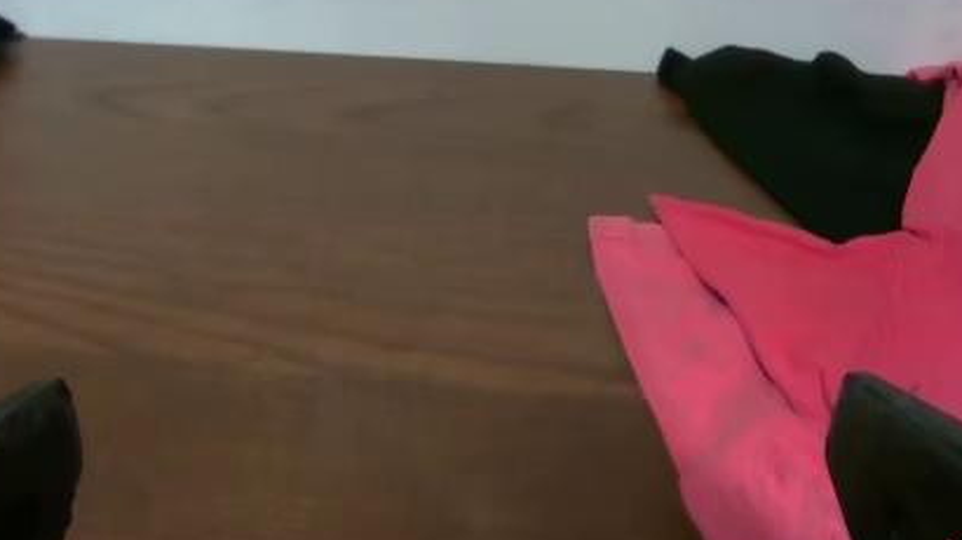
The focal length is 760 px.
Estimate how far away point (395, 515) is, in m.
0.274
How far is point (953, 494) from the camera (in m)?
0.071
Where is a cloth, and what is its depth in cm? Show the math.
Location: (822, 127)
Endpoints: (689, 109), (914, 168)
Span in the image = sqrt((914 - 689)^2 + (168 - 109)^2) = 233 px
True span ≈ 14.4 cm
Depth = focal length * true span / span in the image = 760 * 14.4 / 233 = 47.0 cm
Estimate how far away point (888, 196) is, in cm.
42.5
